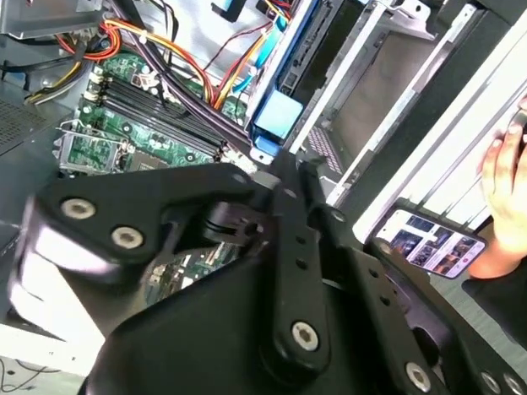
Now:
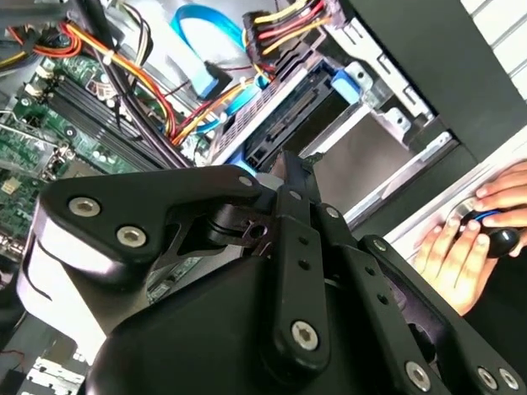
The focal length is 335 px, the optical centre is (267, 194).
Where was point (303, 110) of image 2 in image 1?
[321, 26]
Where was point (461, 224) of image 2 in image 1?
[524, 133]
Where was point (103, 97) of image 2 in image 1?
[147, 86]
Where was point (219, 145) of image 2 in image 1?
[254, 94]
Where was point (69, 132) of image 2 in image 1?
[126, 128]
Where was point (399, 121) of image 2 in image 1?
[418, 9]
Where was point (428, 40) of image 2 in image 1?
out of view
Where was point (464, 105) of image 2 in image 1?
out of view
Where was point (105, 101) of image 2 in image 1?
[149, 90]
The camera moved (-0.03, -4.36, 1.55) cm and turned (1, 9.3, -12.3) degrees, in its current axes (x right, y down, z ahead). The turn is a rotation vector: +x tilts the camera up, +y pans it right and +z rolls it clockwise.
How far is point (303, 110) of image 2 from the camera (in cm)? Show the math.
In image 1: (321, 26)
Lens distortion: small
Corrected for the turn = (321, 26) rotated by (-1, -9.3, 12.3) degrees = (299, 46)
Parallax in y = 46 - 110 = -64 px
Pixels from centre = 46 - 194 = -148 px
Depth = (focal length · move down - pixels from centre · move ahead) / parallax = (335 · (-4.36) - (-148) · 1.55) / (-64) = (-1460.6 - (-229.4)) / (-64) = -1231.2 / (-64) = 19.2 cm
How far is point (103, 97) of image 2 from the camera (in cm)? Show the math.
In image 1: (147, 86)
Lens distortion: small
Corrected for the turn = (147, 86) rotated by (-1, -9.3, 12.3) degrees = (111, 55)
Parallax in y = 55 - 97 = -42 px
Pixels from centre = 55 - 194 = -139 px
Depth = (focal length · move down - pixels from centre · move ahead) / parallax = (335 · (-4.36) - (-139) · 1.55) / (-42) = (-1460.6 - (-215.45)) / (-42) = -1245.15 / (-42) = 29.6 cm
